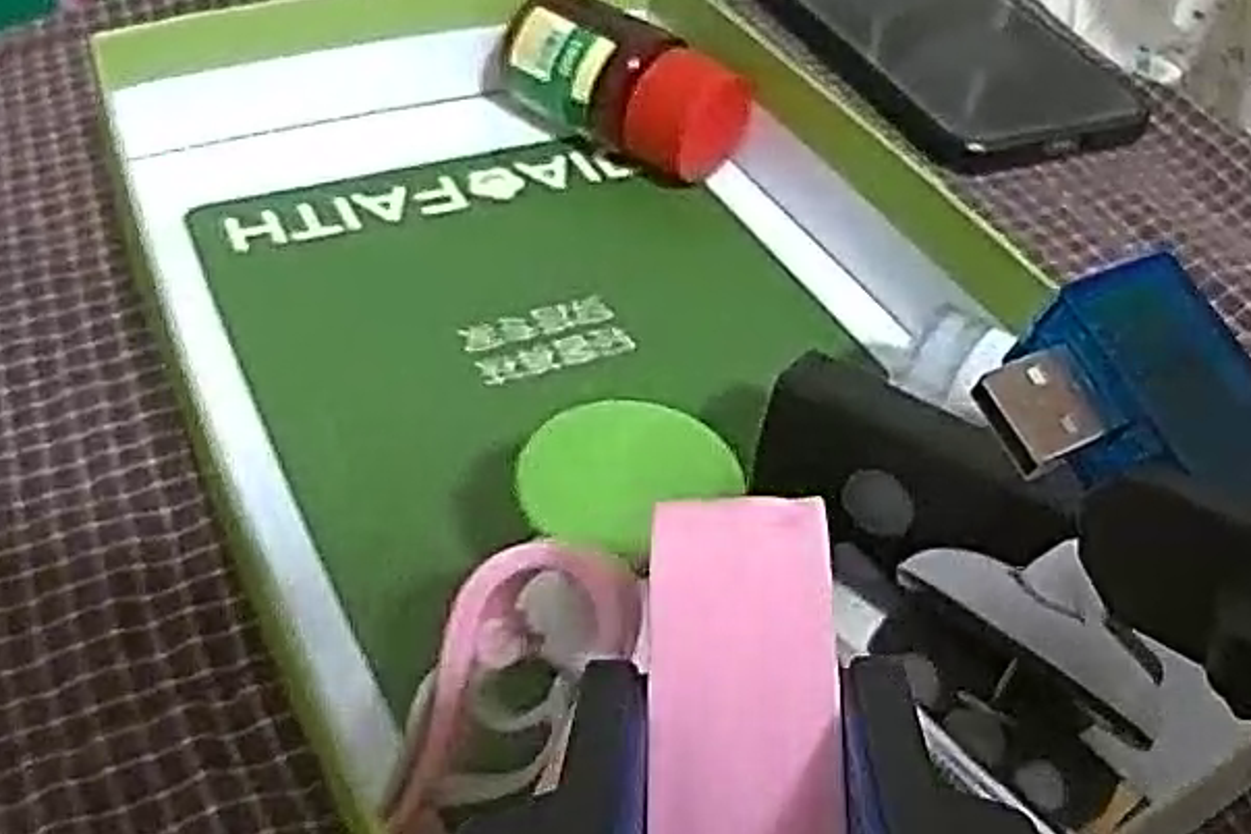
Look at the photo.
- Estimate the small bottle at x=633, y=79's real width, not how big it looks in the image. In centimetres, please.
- 3.3 centimetres
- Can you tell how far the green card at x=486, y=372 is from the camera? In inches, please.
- 9.3 inches
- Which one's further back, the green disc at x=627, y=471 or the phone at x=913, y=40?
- the phone
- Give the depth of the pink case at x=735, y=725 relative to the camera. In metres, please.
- 0.103 metres
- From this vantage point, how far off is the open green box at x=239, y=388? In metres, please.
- 0.221 metres
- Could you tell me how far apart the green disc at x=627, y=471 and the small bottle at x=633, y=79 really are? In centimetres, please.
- 12.3 centimetres
